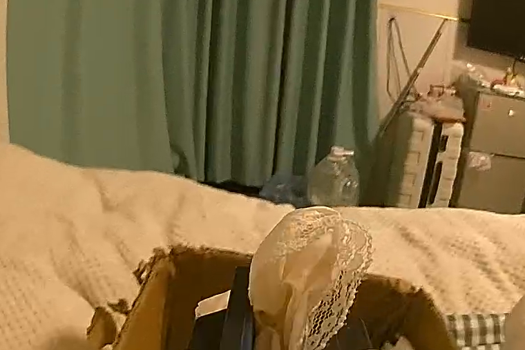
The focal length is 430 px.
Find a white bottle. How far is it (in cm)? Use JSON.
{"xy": [334, 180], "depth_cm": 181.9}
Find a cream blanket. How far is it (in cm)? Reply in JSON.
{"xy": [23, 242], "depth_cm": 45.6}
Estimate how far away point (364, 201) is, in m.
2.281
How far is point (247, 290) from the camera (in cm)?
10.3
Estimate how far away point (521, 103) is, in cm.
179.9
